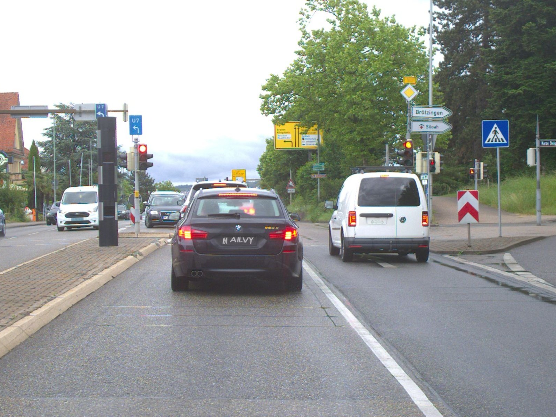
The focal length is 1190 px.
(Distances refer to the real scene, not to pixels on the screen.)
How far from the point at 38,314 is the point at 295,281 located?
4992mm

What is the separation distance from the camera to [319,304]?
15191mm

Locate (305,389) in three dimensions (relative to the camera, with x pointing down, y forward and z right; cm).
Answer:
(135, 893, 21)

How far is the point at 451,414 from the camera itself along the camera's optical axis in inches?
315

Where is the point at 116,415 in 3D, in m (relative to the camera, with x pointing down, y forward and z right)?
(1.36, 7.86, -1.07)

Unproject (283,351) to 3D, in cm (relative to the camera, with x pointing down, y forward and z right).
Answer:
(131, 1098, 5)

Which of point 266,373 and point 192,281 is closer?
point 266,373

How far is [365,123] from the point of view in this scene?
72315 millimetres

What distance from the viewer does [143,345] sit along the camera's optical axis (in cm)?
1117

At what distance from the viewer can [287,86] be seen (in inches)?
2854

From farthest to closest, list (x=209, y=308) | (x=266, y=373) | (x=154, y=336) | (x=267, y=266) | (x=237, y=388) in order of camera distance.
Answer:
(x=267, y=266), (x=209, y=308), (x=154, y=336), (x=266, y=373), (x=237, y=388)

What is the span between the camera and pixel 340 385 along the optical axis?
910cm

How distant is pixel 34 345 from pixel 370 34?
6264cm

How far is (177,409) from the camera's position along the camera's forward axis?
26.1ft

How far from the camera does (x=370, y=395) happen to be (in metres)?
8.66

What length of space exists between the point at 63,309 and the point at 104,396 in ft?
17.0

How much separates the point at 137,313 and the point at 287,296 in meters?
2.98

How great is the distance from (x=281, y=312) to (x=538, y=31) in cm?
6235

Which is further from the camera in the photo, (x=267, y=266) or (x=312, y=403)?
(x=267, y=266)

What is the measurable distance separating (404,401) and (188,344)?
3.21m

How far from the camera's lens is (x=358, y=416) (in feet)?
25.9

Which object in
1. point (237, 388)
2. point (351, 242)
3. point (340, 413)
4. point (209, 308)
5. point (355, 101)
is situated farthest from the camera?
point (355, 101)

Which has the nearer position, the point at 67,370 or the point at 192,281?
the point at 67,370
